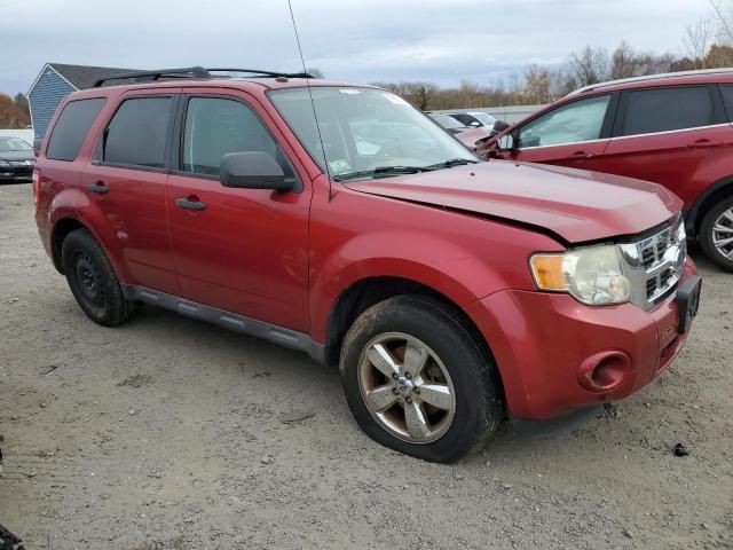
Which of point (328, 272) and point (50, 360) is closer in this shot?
point (328, 272)

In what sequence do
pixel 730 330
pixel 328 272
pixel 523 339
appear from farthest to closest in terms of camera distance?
pixel 730 330 > pixel 328 272 > pixel 523 339

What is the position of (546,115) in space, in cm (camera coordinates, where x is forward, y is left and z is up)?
(670, -191, 169)

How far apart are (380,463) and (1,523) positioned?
1682mm

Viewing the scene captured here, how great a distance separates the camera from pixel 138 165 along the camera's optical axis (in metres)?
4.25

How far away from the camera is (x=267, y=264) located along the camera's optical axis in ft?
11.3

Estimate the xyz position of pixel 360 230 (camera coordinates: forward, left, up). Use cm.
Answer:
(300, 3, 21)

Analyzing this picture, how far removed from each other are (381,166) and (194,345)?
6.98ft

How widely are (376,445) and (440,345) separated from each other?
76 cm

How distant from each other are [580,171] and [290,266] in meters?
1.77

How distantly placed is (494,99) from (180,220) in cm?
4858

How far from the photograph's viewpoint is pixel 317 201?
3178 millimetres

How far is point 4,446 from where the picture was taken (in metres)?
3.37

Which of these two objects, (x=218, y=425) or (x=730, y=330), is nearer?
(x=218, y=425)

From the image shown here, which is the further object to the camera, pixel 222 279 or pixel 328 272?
pixel 222 279

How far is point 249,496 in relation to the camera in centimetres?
284

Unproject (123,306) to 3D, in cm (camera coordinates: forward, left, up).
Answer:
(486, 187, -24)

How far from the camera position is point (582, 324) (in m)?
2.48

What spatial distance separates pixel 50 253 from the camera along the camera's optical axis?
17.3 ft

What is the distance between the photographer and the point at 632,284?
2.60 meters

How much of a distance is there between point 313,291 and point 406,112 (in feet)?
5.16

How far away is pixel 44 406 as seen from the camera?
3.83m

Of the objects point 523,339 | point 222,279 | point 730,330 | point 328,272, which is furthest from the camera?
point 730,330
